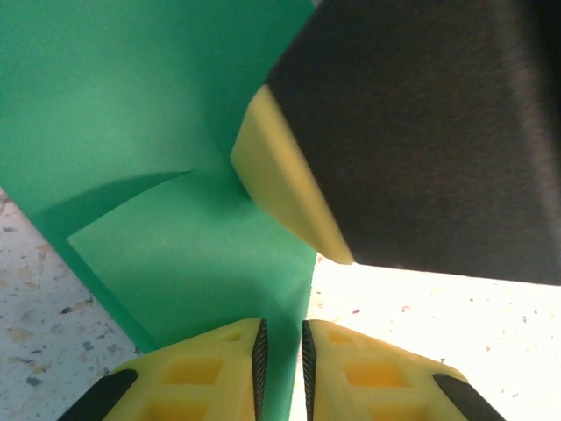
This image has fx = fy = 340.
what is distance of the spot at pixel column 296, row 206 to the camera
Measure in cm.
6.5 cm.
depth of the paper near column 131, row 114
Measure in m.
0.086 m.
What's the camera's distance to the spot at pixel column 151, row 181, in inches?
3.5 in.
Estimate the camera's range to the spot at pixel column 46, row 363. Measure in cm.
8.1 cm.
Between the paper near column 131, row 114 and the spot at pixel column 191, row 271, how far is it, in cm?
4.3 cm.
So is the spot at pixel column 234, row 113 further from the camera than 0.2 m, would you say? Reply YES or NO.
NO.
